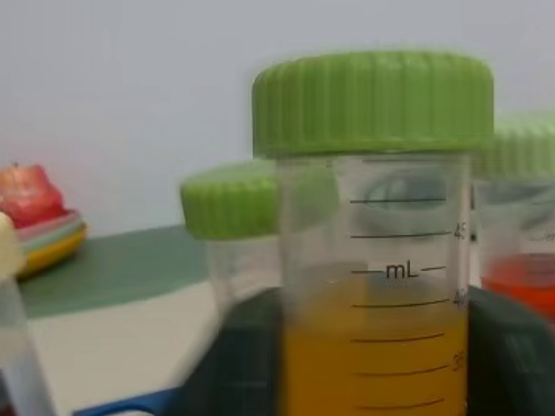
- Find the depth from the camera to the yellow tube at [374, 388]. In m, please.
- It's about 0.086 meters away.
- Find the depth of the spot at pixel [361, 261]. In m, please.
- It's about 0.086 meters away.
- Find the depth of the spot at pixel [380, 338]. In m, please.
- It's about 0.085 meters away.
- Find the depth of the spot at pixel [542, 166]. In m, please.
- It's about 0.130 meters away.
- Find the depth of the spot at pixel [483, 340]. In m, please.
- It's about 0.085 meters away.
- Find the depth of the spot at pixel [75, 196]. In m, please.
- It's about 0.617 meters away.
